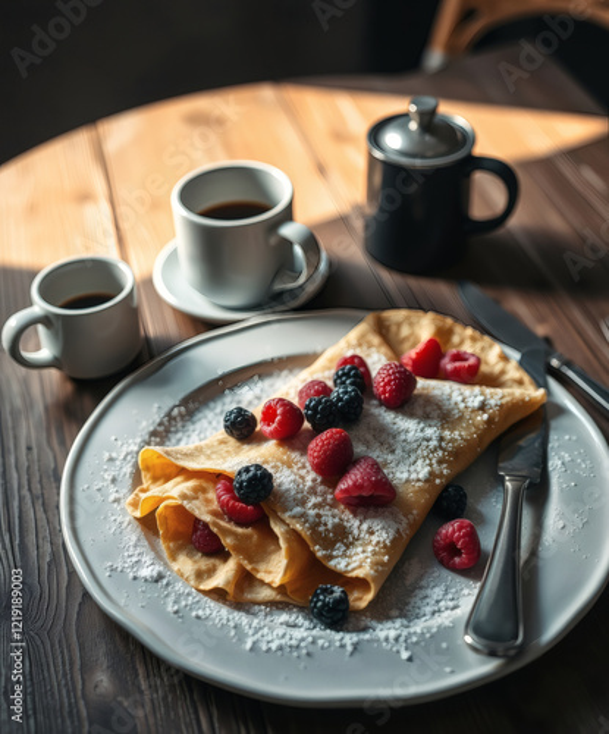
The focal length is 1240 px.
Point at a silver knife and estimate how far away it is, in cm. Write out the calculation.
Location: (505, 555)
Edges: (490, 652), (540, 350)
Size in pixels = sqrt((540 - 490)^2 + (652 - 350)^2) = 306 px
Physical size ≈ 14.6 cm
Distance from the camera = focal length * physical size / size in pixels = 1240 * 14.6 / 306 = 59.2 cm
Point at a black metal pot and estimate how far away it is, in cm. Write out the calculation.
Location: (424, 188)
Edges: (417, 272), (433, 97)
Size in pixels = sqrt((433 - 417)^2 + (272 - 97)^2) = 176 px
Physical size ≈ 10.8 cm
Distance from the camera = focal length * physical size / size in pixels = 1240 * 10.8 / 176 = 76.1 cm
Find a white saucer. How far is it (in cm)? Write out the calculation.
Location: (216, 311)
Edges: (154, 286), (313, 295)
Size in pixels = sqrt((313 - 154)^2 + (295 - 286)^2) = 159 px
Physical size ≈ 9.8 cm
Distance from the camera = focal length * physical size / size in pixels = 1240 * 9.8 / 159 = 76.4 cm
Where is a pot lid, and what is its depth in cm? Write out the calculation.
Location: (423, 135)
Edges: (370, 134), (473, 135)
Size in pixels = sqrt((473 - 370)^2 + (135 - 134)^2) = 103 px
Physical size ≈ 6.2 cm
Distance from the camera = focal length * physical size / size in pixels = 1240 * 6.2 / 103 = 74.6 cm
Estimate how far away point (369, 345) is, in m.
0.702
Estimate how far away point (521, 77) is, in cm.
94.3
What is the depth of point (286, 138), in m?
0.889
